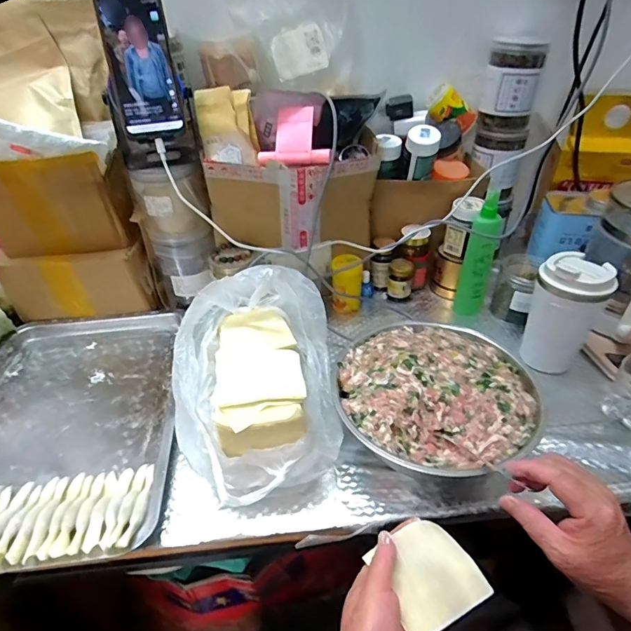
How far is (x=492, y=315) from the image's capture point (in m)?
0.716

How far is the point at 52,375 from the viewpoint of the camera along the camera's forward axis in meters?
0.623

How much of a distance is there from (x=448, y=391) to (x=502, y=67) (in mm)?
544

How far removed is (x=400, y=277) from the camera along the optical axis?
0.727m

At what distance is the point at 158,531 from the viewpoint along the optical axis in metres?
0.439

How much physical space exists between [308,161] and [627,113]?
1.882ft

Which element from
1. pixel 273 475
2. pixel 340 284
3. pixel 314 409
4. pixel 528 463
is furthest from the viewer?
pixel 340 284

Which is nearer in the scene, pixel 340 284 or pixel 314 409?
pixel 314 409

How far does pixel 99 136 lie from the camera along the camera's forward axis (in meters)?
0.614

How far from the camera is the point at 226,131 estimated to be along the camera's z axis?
604 mm

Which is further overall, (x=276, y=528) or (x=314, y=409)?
(x=314, y=409)

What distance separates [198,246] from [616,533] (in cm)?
60.8

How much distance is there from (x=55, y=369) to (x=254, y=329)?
1.101ft

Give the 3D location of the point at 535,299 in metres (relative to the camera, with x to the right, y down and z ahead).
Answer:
(0.325, -0.024, 0.628)

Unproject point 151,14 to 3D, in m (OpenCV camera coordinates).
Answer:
(-0.199, -0.367, 0.514)

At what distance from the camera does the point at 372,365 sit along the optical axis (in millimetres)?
509

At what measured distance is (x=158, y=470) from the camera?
1.571 feet

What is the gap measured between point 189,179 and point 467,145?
50.4cm

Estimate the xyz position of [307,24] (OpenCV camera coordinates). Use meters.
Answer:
(-0.012, -0.433, 0.628)

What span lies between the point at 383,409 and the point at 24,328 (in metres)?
0.582

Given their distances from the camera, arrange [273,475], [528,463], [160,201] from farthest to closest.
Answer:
[160,201]
[273,475]
[528,463]

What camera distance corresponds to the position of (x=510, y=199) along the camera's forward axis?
81.1 centimetres

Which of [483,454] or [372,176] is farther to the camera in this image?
[372,176]
